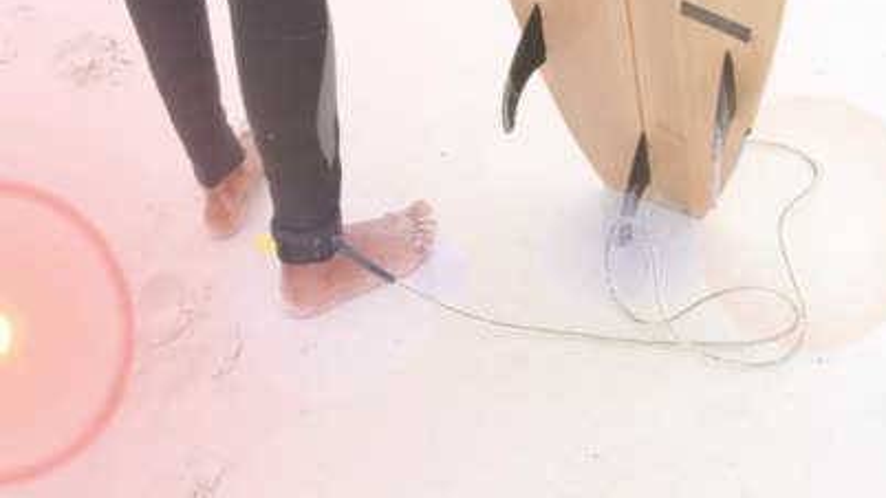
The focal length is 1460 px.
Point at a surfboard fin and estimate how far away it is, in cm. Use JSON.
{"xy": [724, 124], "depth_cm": 131.8}
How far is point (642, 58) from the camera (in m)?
1.284
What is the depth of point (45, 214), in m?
1.603
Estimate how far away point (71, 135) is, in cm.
168.2
